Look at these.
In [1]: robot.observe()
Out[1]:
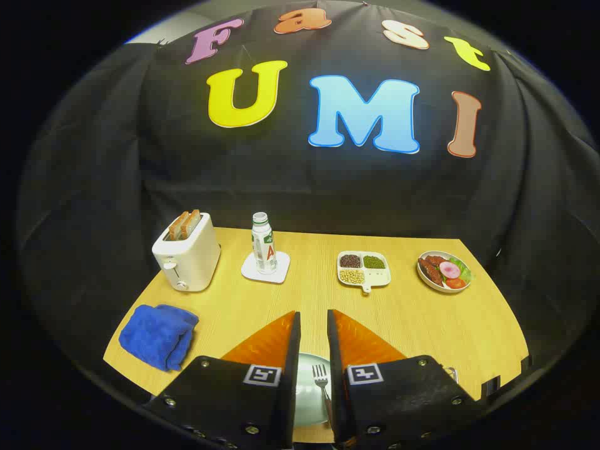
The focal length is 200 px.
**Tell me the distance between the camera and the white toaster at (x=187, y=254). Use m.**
around 0.378 metres

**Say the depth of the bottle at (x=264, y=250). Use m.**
around 0.485 metres

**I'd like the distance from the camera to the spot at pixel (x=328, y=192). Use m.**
around 0.640 metres

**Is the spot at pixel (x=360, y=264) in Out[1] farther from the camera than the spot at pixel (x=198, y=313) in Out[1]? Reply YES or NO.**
YES

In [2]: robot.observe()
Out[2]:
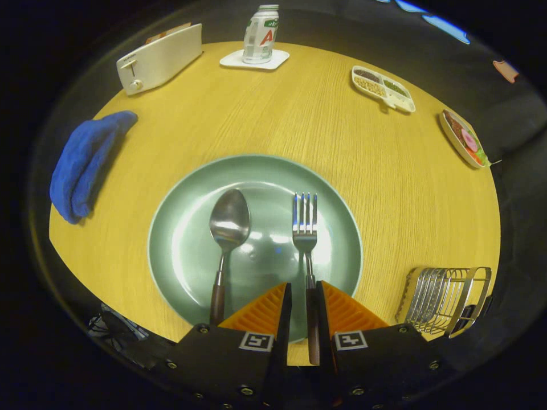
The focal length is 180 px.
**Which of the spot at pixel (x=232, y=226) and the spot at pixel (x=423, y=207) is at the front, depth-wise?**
the spot at pixel (x=232, y=226)

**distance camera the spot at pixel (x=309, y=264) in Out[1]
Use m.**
around 0.587 metres

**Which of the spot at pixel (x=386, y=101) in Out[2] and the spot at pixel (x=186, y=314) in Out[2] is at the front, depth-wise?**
the spot at pixel (x=186, y=314) in Out[2]

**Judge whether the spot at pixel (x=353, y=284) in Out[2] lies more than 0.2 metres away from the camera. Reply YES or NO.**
NO

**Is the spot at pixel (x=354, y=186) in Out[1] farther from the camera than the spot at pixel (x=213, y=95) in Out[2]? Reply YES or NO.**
YES

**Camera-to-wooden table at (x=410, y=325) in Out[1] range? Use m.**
around 0.370 metres

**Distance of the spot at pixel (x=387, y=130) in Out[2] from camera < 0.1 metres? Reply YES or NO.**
NO

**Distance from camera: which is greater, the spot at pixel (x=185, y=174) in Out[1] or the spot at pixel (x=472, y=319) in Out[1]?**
the spot at pixel (x=185, y=174) in Out[1]

